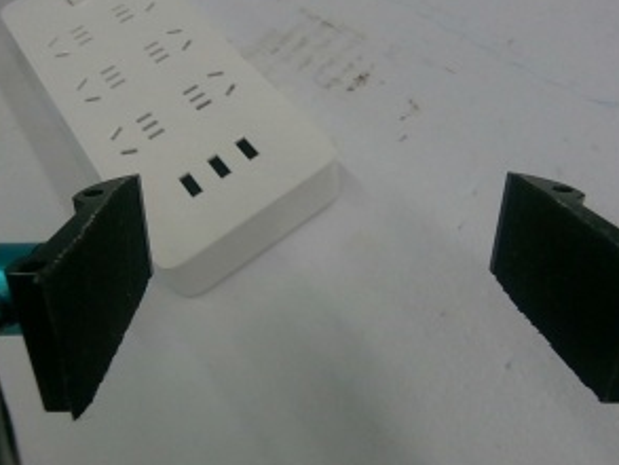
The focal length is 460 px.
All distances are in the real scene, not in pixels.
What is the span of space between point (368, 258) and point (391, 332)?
32mm

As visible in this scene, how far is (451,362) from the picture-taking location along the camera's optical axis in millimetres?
174

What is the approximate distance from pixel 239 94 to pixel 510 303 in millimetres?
144

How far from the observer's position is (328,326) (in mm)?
183

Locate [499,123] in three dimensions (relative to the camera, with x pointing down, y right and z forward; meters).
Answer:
(-0.052, 0.091, 0.224)

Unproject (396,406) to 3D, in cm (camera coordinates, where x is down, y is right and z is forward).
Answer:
(6.3, 3.1, 16.8)

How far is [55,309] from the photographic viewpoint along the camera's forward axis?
0.233 feet

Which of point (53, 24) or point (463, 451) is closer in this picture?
point (463, 451)

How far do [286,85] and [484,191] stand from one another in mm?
116

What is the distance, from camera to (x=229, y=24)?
0.276m

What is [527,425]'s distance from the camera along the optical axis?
0.532 ft

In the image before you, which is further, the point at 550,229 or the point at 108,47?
the point at 108,47

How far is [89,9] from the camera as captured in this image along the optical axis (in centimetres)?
24.7

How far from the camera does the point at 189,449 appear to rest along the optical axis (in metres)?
0.165

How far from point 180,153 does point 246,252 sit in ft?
0.167

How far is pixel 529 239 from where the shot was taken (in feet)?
0.325

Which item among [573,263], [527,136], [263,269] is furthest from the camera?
[527,136]

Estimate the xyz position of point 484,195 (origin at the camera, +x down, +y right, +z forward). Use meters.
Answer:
(-0.016, 0.077, 0.206)

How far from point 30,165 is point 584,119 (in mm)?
279

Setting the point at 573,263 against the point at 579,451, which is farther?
the point at 579,451

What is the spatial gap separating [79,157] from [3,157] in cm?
4.6

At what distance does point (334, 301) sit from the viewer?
18.8 centimetres

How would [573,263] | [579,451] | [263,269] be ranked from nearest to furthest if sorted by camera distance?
[573,263], [579,451], [263,269]
